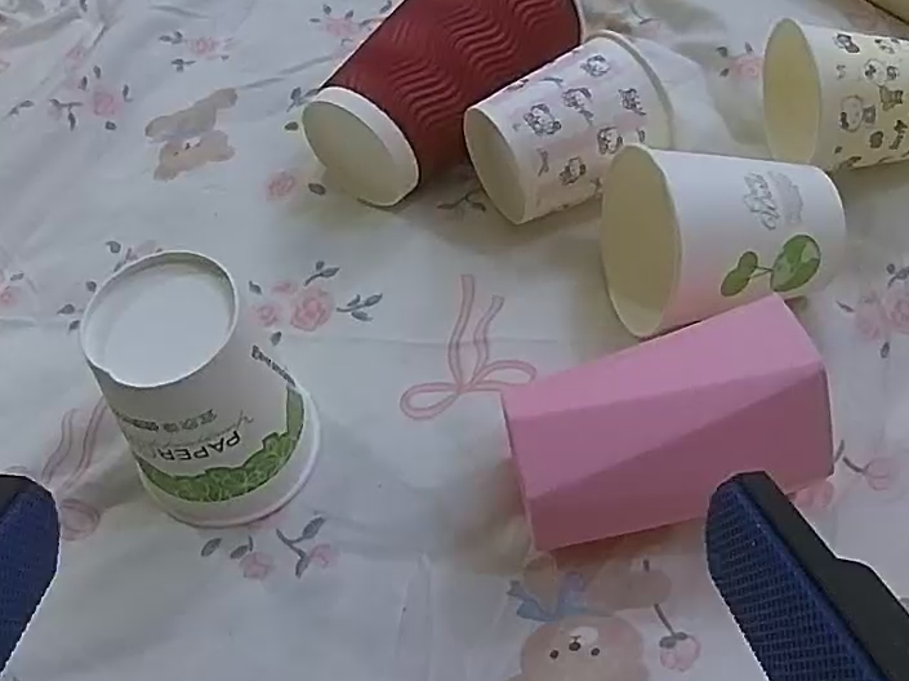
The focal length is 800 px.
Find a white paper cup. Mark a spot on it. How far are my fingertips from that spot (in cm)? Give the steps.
Where the fingertips would meet: at (386, 475), depth ≈ 12.9 cm
White paper cup: at (215, 419), depth ≈ 23.3 cm
Forward = object depth - fingertip depth = 23.3 - 12.9 = 10.4 cm
Right of the fingertips ≈ -5.1 cm
Down from the fingertips ≈ 1.3 cm
Straight-line distance = √(forward² + right² + down²) = √(10.4² + (-5.1)² + 1.3²) = 11.7 cm
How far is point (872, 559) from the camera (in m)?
0.208
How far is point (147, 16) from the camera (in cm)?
48.4
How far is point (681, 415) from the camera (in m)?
0.210
